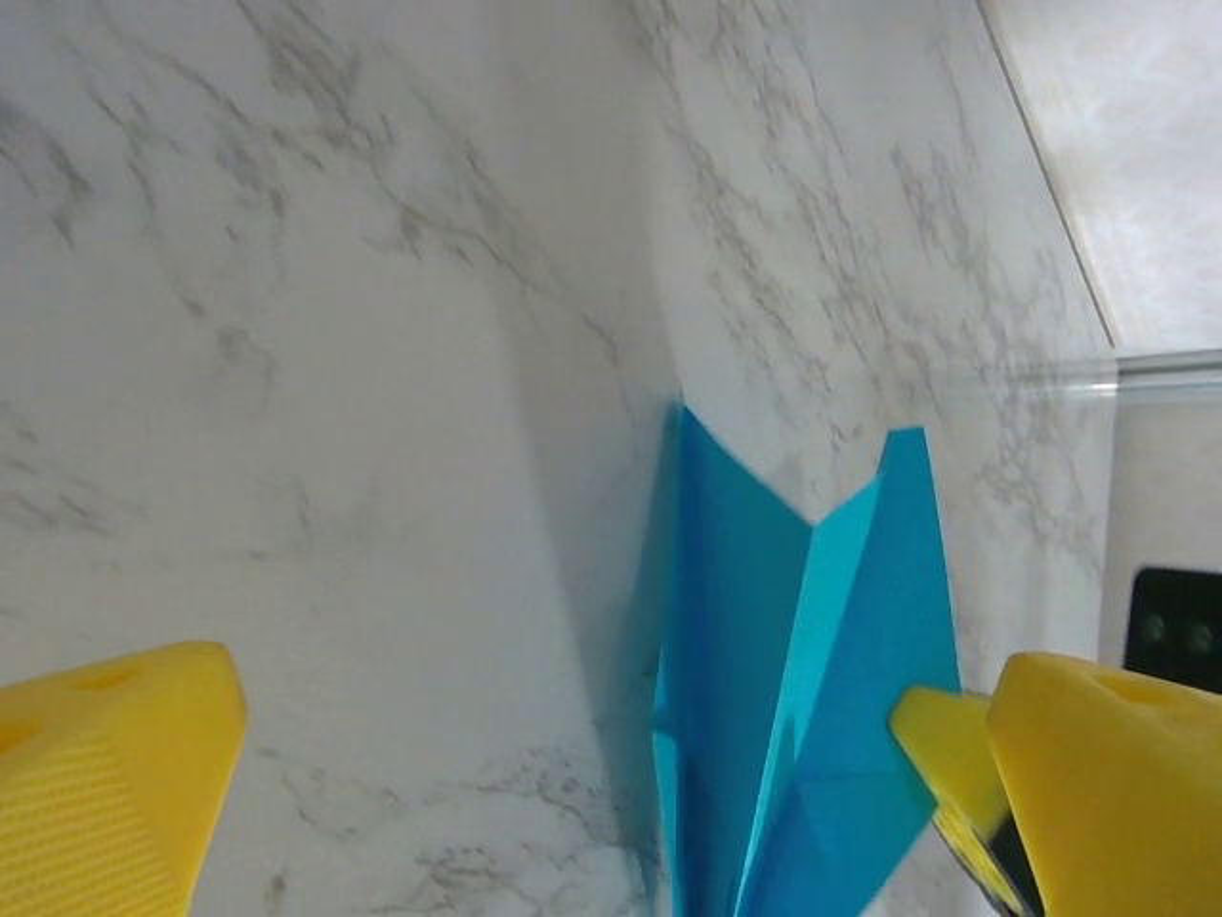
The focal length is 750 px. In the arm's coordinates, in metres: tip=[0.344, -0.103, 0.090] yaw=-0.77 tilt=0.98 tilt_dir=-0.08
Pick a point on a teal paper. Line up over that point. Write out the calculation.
Teal paper: at (804, 629)
Going straight down, the gripper lands at: (314, 611)
Offset right in the image ~ 0.107 m
Offset up in the image ~ -0.012 m
Image right, in the arm's axes = (cos(yaw), sin(yaw)) = (cos(-0.77), sin(-0.77)) = (0.718, -0.696)
Image up, in the arm's axes = (-sin(yaw), cos(yaw)) = (0.696, 0.718)
Move = offset right * image right + offset up * image up = 0.107 * (0.718, -0.696) + (-0.012) * (0.696, 0.718) = (0.068, -0.083) m
Target = tip + move = (0.344, -0.103) + (0.068, -0.083) = (0.412, -0.186) m
Distance to move = sqrt(0.068**2 + (-0.083)**2) = 0.107 m
Lined up to begin with (within 0.02 m)? 0.107 >= 0.02, so no
